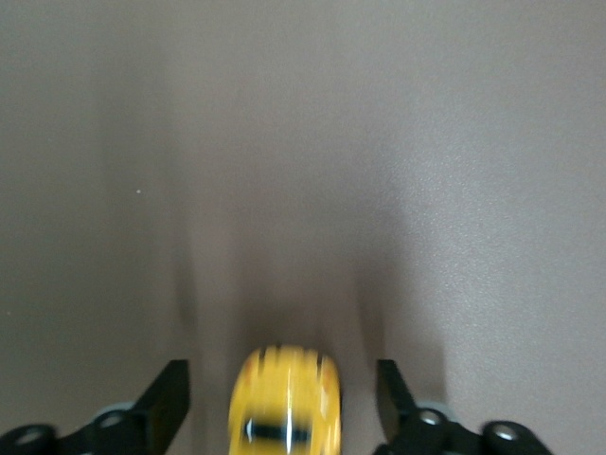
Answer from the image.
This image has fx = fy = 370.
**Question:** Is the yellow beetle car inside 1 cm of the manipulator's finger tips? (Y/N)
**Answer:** N

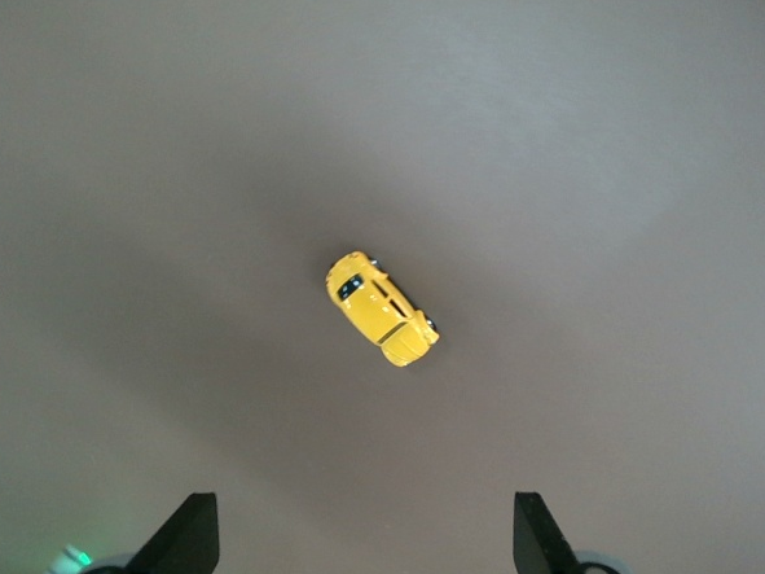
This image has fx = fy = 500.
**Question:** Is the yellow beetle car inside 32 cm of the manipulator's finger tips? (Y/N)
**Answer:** Y

